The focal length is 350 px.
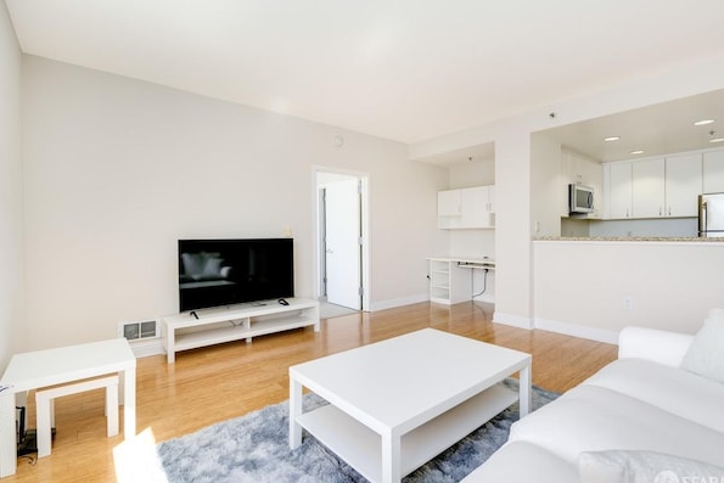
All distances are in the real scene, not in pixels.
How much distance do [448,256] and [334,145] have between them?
2.76 meters

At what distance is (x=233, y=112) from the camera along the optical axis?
3756 mm

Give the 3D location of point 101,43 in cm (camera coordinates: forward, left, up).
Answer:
(260, 190, 145)

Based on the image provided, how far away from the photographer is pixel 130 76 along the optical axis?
315 cm

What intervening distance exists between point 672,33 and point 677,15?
0.82 feet

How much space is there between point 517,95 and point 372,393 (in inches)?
128

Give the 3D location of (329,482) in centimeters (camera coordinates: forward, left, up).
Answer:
(159, 14, -107)

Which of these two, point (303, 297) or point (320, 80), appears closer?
point (320, 80)

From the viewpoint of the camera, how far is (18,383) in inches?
68.4

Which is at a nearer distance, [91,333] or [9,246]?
[9,246]

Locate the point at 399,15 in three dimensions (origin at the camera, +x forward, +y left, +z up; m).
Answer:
(2.24, -0.24, 1.44)

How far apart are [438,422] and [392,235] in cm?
362

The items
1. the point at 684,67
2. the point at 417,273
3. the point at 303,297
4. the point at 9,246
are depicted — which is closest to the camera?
the point at 9,246

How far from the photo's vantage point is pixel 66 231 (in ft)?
9.60

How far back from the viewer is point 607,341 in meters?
3.57

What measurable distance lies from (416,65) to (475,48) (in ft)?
1.57

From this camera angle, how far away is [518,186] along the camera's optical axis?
4085mm

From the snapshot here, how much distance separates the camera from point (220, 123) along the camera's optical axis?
12.1 feet

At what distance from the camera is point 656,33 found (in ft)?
7.93

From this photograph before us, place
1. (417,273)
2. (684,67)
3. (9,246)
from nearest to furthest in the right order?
(9,246)
(684,67)
(417,273)

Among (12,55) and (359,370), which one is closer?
(359,370)

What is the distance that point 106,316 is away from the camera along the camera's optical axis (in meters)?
3.12

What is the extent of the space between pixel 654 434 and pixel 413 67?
2.80 metres
